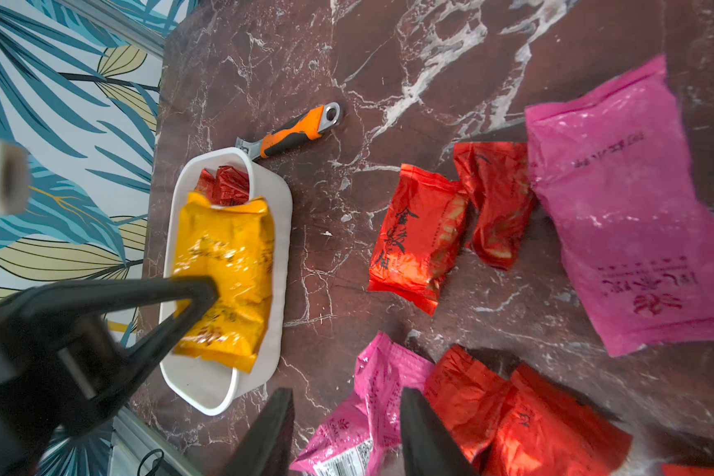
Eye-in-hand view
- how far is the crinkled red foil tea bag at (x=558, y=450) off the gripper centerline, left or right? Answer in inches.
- 4.3 inches to the right.
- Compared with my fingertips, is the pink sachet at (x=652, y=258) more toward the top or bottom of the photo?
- The pink sachet at (x=652, y=258) is nearer the top of the photo than the fingertips.
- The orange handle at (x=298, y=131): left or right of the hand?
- Left, judging by the image.
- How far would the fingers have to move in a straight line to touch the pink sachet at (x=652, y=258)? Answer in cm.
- I'd put it at 14.7 centimeters.
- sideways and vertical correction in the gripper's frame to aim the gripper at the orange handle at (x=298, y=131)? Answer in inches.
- Move the gripper 2.1 inches to the left and 2.2 inches up.
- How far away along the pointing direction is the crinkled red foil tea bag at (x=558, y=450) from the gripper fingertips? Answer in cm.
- 2.2 centimeters or so.
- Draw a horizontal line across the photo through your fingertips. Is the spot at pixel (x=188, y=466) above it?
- No.
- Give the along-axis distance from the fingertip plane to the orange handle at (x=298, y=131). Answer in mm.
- Approx. 254 millimeters.
